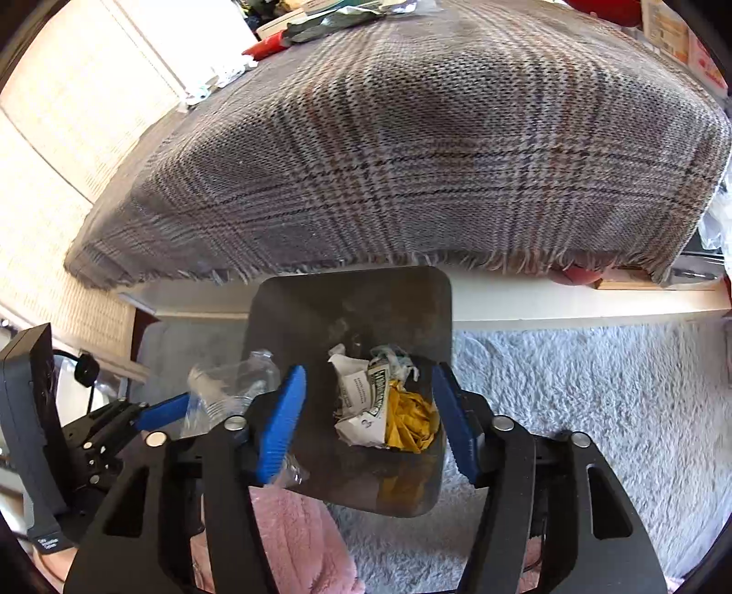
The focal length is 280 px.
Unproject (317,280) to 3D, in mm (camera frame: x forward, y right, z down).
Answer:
(255, -44, -19)

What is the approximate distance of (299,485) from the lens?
0.185 metres

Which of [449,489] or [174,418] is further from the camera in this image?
[449,489]

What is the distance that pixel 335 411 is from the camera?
20.4 centimetres

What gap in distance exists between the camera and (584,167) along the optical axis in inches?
4.08

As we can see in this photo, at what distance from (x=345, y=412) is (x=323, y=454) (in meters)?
0.039

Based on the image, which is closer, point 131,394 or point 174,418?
point 174,418

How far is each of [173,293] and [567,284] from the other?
0.860 meters

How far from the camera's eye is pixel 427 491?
0.509ft

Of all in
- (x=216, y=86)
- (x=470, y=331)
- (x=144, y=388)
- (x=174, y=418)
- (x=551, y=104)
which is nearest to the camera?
(x=551, y=104)

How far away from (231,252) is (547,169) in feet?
0.842

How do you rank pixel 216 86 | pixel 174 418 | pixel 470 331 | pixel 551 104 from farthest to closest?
1. pixel 470 331
2. pixel 216 86
3. pixel 174 418
4. pixel 551 104

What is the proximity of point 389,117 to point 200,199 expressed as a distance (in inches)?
5.81

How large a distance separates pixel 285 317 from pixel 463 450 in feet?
0.685

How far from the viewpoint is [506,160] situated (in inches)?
4.65

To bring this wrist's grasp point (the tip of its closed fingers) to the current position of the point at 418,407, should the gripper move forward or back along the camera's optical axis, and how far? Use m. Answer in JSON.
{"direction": "forward", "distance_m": 0.055}

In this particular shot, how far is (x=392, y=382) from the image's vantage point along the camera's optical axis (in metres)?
0.198

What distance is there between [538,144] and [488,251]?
9.8cm

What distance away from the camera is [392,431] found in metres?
0.182

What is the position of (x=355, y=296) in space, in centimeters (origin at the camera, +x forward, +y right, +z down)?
(23.6, -0.8, -0.4)

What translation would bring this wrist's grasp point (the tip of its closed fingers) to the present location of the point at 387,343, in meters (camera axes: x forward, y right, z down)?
(0.082, 0.016, -0.005)

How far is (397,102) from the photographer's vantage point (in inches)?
4.00

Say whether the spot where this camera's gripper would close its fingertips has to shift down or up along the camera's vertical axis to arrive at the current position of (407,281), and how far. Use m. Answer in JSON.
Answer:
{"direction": "up", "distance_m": 0.053}

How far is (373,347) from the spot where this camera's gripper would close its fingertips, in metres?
0.085

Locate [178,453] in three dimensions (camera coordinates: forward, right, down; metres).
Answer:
(0.061, -0.056, 0.046)

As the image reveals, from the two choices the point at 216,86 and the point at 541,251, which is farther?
the point at 216,86

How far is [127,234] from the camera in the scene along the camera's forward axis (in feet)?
0.730
